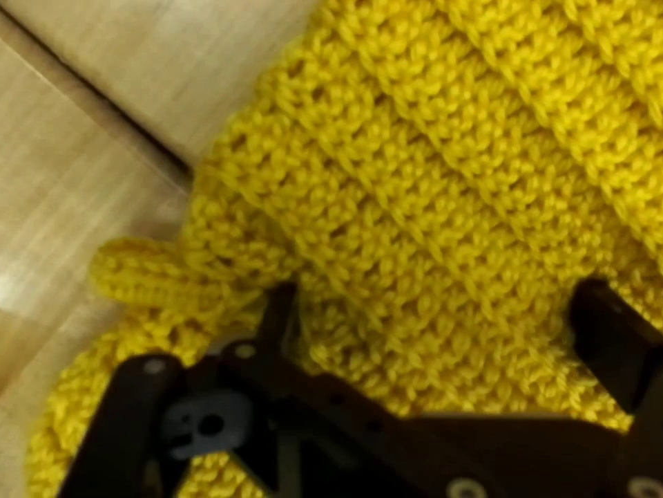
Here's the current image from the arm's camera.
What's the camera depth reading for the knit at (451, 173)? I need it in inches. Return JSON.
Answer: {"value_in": 5.7}
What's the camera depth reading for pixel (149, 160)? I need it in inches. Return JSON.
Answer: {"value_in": 6.2}
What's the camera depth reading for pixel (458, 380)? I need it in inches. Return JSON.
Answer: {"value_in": 5.9}
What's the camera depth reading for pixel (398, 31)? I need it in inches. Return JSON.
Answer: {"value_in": 5.3}
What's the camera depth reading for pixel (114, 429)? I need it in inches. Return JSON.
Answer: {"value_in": 3.5}
